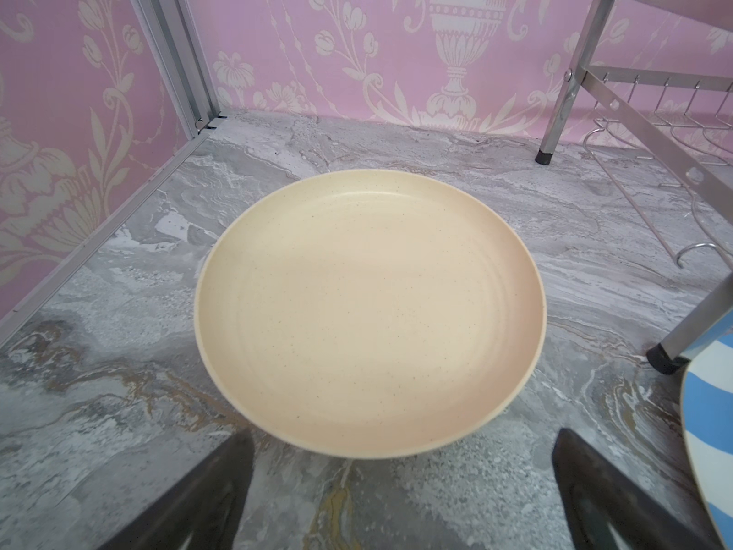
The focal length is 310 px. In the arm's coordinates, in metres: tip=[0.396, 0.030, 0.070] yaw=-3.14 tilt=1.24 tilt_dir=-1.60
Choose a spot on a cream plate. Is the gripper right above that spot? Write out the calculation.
Cream plate: at (371, 304)
Going straight down, the gripper lands at: (388, 493)
Gap right in the image ≈ -0.013 m
Gap up in the image ≈ 0.092 m
Image right, in the arm's axes = (cos(yaw), sin(yaw)) = (cos(-3.14), sin(-3.14)) = (-1.000, -0.002)
Image up, in the arm's axes = (-sin(yaw), cos(yaw)) = (0.002, -1.000)
Move = gap right × image right + gap up × image up = -0.013 × (-1.000, -0.002) + 0.092 × (0.002, -1.000) = (0.013, -0.092) m
New position = tip + move = (0.396, 0.030) + (0.013, -0.092) = (0.409, -0.062) m
Length of the move = √(0.013² + (-0.092)²) = 0.093 m
Lined up (within 0.02 m)? 0.093 ≥ 0.02, so no
